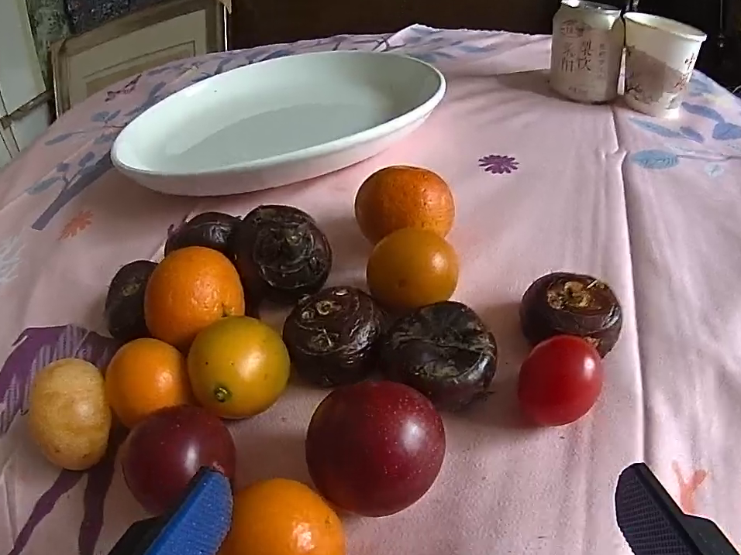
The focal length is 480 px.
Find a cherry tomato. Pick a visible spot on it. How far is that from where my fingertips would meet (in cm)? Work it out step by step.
Where the fingertips would meet: pixel (430, 467), depth: about 12.9 cm
Cherry tomato: pixel (559, 379), depth: about 15.0 cm
Forward = object depth - fingertip depth = 15.0 - 12.9 = 2.1 cm
Right of the fingertips: about 4.2 cm
Down from the fingertips: about -2.2 cm
Total distance = sqrt(forward^2 + right^2 + down^2) = sqrt(2.1^2 + 4.2^2 + (-2.2)^2) = 5.2 cm
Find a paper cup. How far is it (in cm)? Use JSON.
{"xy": [661, 62], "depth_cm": 31.1}
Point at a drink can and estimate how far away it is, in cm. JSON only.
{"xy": [587, 50], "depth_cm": 33.5}
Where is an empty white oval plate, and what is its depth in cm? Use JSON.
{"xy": [284, 122], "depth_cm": 35.2}
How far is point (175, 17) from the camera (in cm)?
92.4
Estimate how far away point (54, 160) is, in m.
0.366
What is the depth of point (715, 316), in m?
0.191
